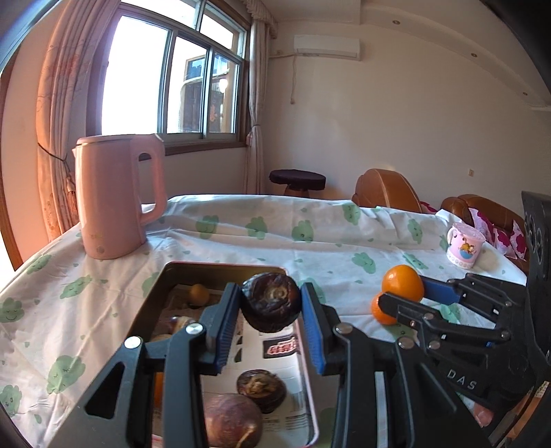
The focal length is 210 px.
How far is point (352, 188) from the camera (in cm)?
236.3
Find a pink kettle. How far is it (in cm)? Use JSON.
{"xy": [112, 216], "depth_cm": 28.7}
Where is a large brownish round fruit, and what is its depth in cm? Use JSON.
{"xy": [262, 386], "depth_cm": 13.1}
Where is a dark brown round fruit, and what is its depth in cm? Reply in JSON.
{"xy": [272, 302], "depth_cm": 11.2}
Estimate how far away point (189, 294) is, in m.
0.226
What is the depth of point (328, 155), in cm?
230.8
